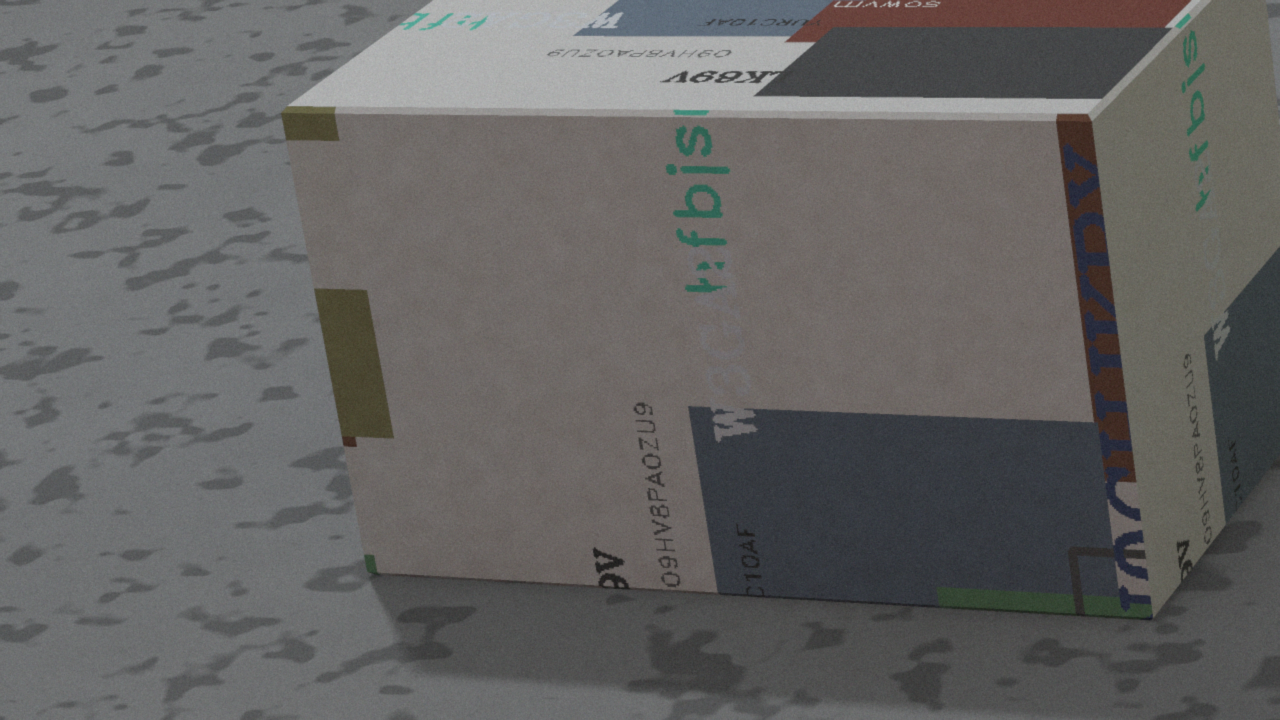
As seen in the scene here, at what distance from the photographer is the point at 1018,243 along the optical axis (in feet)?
2.188

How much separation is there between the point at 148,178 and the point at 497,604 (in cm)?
23.3

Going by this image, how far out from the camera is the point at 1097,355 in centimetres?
66.8

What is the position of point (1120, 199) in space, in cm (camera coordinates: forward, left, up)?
(66.5, -6.6, 2.2)

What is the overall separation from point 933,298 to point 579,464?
6.6cm

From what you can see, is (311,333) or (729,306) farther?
(311,333)

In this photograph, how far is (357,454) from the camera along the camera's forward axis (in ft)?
2.395

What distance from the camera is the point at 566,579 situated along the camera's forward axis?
72.2 cm

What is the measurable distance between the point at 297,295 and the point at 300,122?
5.91 inches

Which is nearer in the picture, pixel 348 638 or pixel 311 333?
pixel 348 638

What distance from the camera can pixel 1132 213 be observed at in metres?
0.669

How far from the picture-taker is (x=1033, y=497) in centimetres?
68.2

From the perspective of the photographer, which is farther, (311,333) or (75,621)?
(311,333)

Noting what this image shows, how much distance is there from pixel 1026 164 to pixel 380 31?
354mm

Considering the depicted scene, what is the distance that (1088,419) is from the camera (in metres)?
0.673

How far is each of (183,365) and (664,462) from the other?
0.152 meters

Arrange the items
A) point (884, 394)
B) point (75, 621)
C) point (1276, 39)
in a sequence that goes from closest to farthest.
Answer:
point (884, 394) → point (75, 621) → point (1276, 39)

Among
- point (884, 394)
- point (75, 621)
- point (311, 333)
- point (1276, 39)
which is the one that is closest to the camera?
point (884, 394)

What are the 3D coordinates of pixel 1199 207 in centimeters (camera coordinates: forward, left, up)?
(69.3, -8.0, 2.2)

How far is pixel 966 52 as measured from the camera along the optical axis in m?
0.687

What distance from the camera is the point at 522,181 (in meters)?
0.698

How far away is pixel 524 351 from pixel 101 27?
1.119 ft

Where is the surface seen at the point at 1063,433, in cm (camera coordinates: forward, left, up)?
(67.6, -5.9, -1.0)
